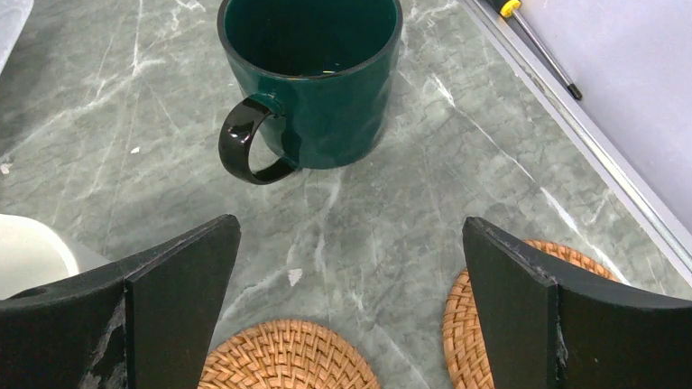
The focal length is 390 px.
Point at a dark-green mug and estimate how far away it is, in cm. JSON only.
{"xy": [309, 14], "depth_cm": 22.9}
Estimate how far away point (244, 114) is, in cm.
17.6
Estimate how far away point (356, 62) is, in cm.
25.2
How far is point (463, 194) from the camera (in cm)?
23.6
